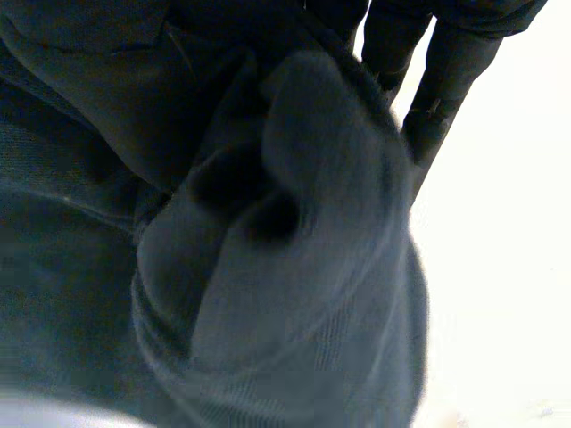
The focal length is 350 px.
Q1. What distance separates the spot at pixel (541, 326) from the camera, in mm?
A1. 454 millimetres

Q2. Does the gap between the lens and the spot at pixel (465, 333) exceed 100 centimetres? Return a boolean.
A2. False

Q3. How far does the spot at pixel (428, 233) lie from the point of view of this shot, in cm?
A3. 50.9 centimetres

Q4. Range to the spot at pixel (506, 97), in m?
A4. 0.526 metres

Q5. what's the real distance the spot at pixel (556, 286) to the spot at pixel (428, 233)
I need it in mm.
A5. 172 millimetres

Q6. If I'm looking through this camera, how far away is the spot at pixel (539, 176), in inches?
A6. 19.4 inches

